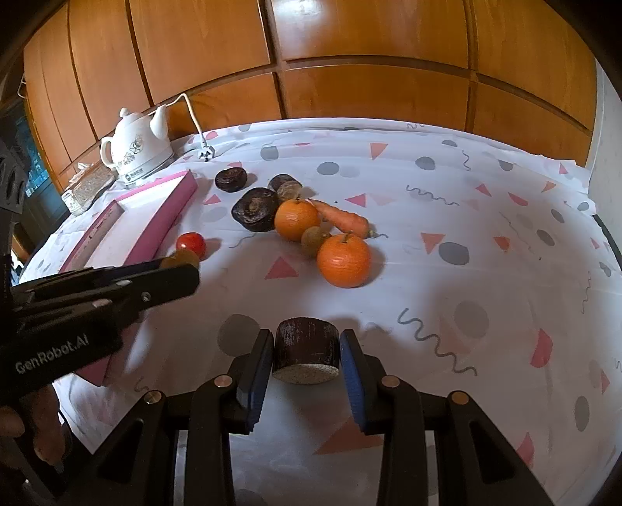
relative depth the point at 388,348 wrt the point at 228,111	-30.8 centimeters
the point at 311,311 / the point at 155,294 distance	10.2 centimeters
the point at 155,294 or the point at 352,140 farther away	the point at 352,140
